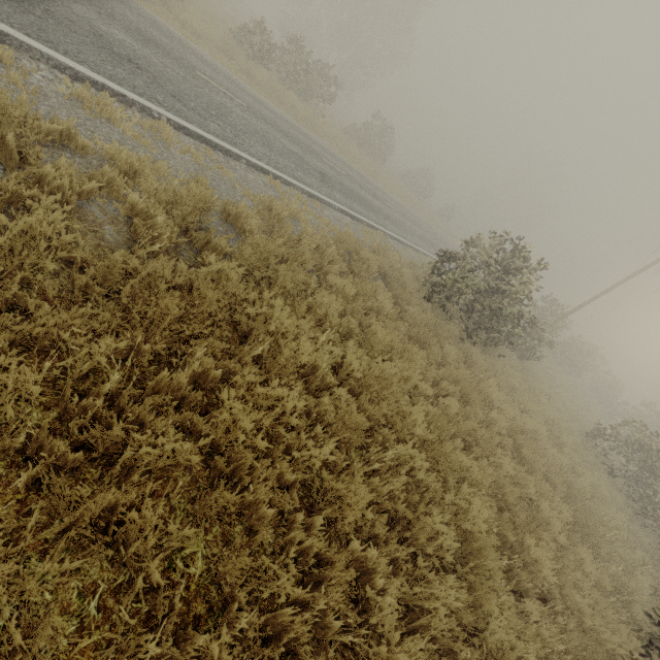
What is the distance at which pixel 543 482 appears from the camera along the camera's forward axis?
25.4 ft

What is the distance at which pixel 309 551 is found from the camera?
117 inches

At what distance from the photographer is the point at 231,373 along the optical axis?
12.5 ft

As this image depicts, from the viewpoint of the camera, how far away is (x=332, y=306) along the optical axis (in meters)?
5.88

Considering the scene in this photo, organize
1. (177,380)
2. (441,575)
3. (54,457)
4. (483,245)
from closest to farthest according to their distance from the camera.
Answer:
(54,457) < (177,380) < (441,575) < (483,245)

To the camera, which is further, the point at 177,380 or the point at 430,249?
the point at 430,249

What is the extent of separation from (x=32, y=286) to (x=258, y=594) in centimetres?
333

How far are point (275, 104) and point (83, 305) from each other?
54.8 ft

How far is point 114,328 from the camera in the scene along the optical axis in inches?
122

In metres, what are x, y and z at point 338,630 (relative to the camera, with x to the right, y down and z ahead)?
(0.07, 2.44, 2.68)

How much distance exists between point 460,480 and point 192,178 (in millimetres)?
6971

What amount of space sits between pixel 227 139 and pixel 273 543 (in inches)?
325

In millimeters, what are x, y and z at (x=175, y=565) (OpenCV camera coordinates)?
(-1137, 1738, 2434)

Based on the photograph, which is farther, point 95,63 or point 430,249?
point 430,249

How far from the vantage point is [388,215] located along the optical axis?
54.6 feet

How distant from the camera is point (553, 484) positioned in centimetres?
822

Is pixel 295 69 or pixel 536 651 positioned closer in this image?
pixel 536 651

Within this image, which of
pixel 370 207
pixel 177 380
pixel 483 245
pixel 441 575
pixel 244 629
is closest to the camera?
pixel 244 629

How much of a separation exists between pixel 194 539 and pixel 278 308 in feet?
8.68

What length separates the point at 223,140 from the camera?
7.59 m

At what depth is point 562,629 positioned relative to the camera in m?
4.93

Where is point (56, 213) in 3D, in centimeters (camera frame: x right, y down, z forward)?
(-238, -101, 287)
